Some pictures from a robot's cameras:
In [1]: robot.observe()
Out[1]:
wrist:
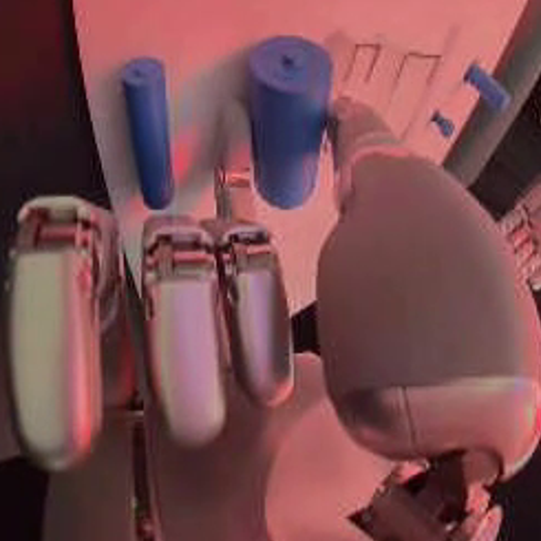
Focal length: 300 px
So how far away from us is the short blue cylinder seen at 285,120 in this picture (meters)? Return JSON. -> {"value_m": 0.108}
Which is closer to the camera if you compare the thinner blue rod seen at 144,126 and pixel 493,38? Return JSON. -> {"value": "thinner blue rod seen at 144,126"}
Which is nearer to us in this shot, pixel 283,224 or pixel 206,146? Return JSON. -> {"value": "pixel 206,146"}
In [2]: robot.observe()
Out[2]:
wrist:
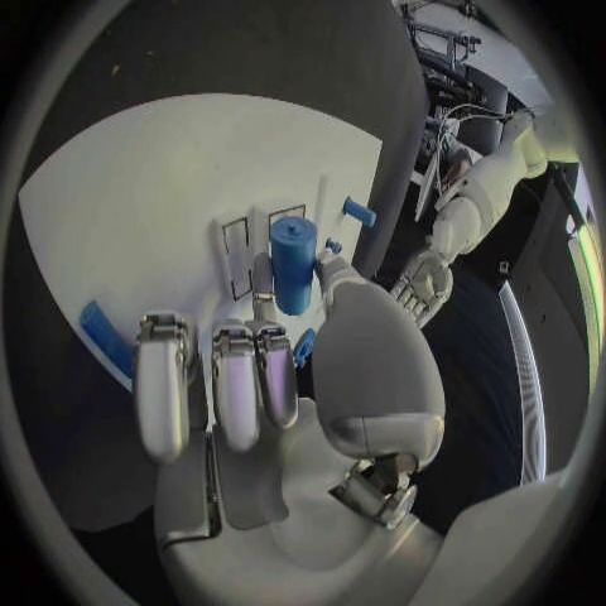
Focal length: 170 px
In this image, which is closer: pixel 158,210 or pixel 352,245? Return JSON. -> {"value": "pixel 158,210"}
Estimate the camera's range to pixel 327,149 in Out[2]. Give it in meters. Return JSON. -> {"value_m": 0.150}
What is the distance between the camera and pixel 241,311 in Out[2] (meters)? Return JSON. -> {"value_m": 0.167}
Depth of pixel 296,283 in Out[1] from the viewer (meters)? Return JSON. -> {"value_m": 0.313}
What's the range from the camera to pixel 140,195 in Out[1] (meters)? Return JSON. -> {"value_m": 0.127}
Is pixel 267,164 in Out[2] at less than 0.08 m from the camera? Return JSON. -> {"value": false}
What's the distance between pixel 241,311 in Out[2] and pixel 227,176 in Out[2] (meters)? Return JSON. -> {"value_m": 0.103}
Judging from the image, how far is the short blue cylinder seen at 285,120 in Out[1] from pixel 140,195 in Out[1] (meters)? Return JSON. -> {"value_m": 0.071}
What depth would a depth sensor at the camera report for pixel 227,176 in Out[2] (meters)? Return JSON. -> {"value_m": 0.097}
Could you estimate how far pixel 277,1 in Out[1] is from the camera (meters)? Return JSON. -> {"value_m": 0.095}
